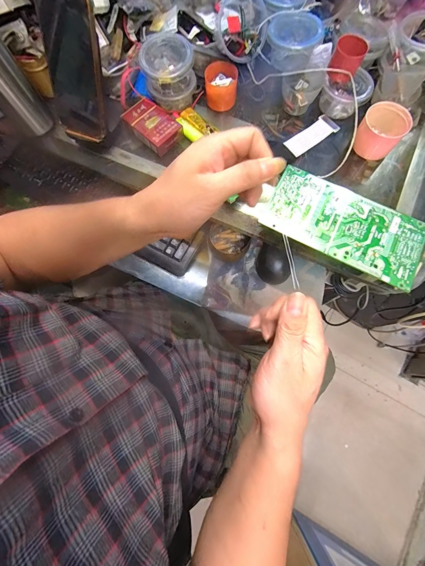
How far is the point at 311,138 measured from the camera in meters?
0.439

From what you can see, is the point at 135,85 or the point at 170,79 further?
the point at 135,85

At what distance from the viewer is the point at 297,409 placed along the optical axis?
0.763 ft

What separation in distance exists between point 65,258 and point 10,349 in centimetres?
11.7

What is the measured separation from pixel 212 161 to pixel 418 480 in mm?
1489

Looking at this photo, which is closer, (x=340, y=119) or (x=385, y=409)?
(x=340, y=119)

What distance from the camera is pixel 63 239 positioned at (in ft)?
0.968

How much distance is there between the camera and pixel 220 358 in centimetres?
54.9

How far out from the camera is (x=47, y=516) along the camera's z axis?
0.662 ft

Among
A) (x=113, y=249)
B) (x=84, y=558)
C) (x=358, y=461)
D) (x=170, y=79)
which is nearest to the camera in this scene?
(x=84, y=558)

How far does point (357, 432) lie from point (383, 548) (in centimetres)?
42.8

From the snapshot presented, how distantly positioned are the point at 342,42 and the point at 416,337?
3.908ft

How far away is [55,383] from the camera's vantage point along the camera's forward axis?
0.258 m

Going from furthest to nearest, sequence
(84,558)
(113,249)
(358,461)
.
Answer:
(358,461), (113,249), (84,558)

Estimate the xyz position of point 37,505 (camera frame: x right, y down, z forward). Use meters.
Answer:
(-0.131, 0.166, 0.197)

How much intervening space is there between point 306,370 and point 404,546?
1.402 metres

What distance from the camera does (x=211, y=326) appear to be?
2.088 feet

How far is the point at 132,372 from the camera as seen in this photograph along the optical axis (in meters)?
0.305

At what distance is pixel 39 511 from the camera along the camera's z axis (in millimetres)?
197

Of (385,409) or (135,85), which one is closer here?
(135,85)

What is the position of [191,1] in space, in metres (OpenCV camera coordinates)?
(-0.034, -0.453, 0.426)

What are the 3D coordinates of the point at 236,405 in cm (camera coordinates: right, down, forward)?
(4.7, 23.5, 50.6)

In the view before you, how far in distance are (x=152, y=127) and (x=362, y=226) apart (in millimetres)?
354
